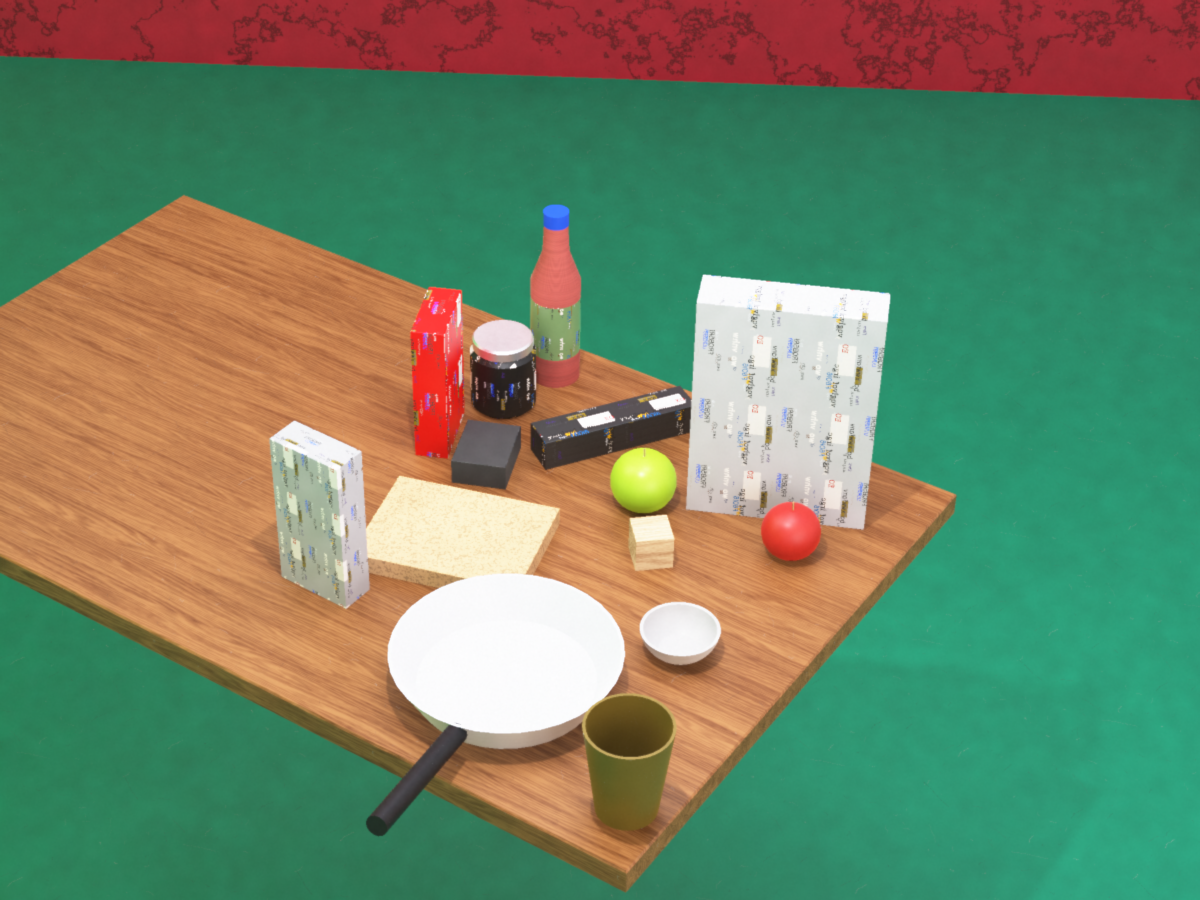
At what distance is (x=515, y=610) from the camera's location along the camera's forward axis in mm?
2326

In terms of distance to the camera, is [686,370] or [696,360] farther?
[686,370]

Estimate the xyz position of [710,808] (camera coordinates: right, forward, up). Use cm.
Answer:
(16.3, 324.2, -53.0)

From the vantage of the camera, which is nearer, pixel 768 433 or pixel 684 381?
pixel 768 433

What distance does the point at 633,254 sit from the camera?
447.9 cm

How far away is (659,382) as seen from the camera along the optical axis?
2.69 metres

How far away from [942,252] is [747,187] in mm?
463

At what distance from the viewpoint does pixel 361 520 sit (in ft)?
7.56

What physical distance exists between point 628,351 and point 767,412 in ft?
5.96

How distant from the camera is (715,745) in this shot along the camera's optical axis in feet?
7.18

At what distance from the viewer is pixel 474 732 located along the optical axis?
2.14 metres

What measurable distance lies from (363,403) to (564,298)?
0.28m

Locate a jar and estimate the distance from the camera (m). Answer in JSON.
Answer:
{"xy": [503, 369], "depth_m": 2.572}

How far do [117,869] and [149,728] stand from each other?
0.29m

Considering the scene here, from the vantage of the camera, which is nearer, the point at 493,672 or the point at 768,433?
the point at 493,672

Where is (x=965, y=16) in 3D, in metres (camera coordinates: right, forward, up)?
(0.826, 4.963, 0.980)

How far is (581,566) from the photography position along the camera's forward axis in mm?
2406

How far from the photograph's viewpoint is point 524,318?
428.3 centimetres
